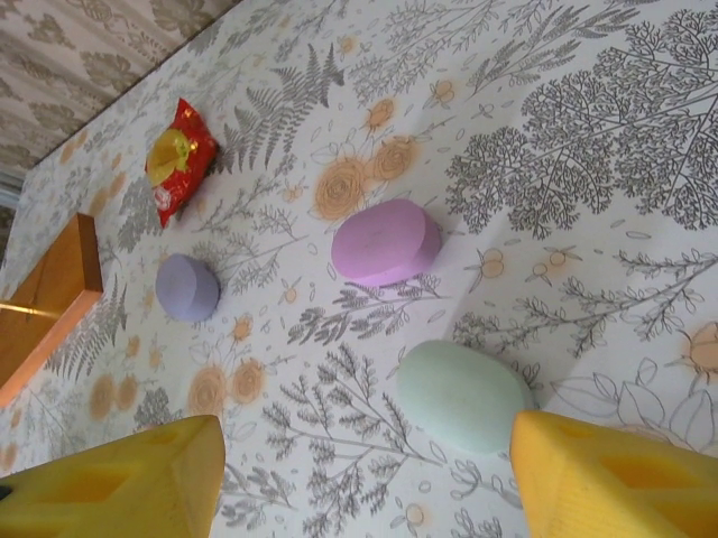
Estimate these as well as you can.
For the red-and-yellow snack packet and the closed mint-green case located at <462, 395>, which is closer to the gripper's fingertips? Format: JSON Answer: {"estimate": "closed mint-green case"}
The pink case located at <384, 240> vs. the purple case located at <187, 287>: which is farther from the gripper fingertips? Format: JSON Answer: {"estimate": "purple case"}
